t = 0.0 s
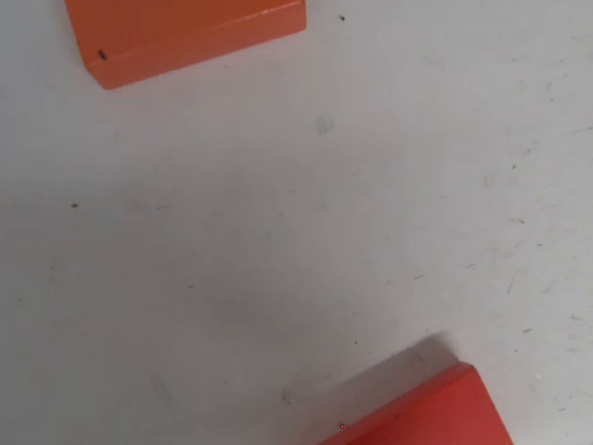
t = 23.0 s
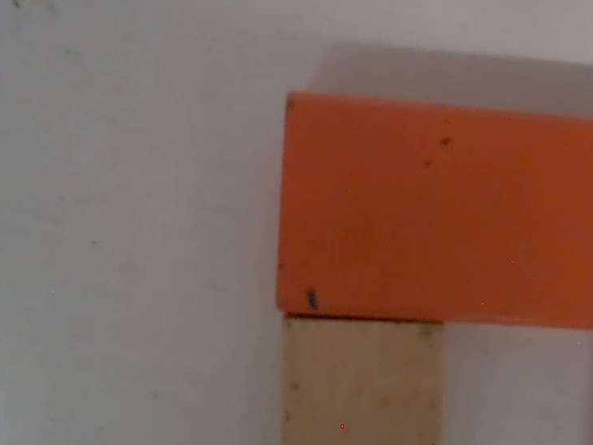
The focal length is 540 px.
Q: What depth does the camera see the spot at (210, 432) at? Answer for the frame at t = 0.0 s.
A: 15.0 centimeters
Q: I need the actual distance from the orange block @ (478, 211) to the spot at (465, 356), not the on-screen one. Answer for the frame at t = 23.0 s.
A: 2.8 centimeters
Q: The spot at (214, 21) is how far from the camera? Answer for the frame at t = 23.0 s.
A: 9.4 centimeters
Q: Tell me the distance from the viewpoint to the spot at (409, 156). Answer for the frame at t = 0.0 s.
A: 16.0 centimeters
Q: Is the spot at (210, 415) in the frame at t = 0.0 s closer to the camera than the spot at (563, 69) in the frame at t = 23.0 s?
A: no
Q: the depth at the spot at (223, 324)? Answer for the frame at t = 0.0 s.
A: 15.5 centimeters
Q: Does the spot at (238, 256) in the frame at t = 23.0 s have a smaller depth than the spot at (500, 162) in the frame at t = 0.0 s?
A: yes
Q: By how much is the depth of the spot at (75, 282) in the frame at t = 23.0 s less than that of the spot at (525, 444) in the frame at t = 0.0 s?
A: 5.3 centimeters
